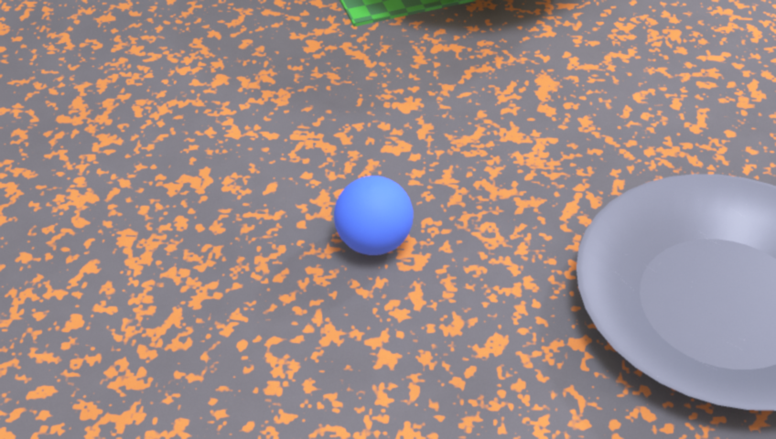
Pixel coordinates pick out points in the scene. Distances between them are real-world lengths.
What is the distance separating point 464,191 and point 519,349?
10.8 centimetres

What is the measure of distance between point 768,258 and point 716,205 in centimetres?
3.7

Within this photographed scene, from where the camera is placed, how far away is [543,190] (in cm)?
58.4

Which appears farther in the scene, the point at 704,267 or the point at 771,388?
the point at 704,267

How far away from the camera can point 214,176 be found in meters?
0.596

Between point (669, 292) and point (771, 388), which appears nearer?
point (771, 388)

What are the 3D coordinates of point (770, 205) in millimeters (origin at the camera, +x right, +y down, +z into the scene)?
(195, -7, 553)

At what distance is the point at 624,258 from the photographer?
21.13 inches

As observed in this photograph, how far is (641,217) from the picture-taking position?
21.69 inches

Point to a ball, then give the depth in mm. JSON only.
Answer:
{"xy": [373, 215], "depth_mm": 525}

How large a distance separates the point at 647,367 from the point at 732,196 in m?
0.126

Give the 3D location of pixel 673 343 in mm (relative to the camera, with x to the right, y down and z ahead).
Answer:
(134, 58, 507)

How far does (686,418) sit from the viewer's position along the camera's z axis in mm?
483

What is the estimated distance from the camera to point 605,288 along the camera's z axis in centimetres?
51.8

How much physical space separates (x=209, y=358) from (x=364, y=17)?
0.897ft

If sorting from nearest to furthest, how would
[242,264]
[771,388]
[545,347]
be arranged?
[771,388] → [545,347] → [242,264]

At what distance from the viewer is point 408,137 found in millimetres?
615

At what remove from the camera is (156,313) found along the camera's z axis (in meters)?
0.529
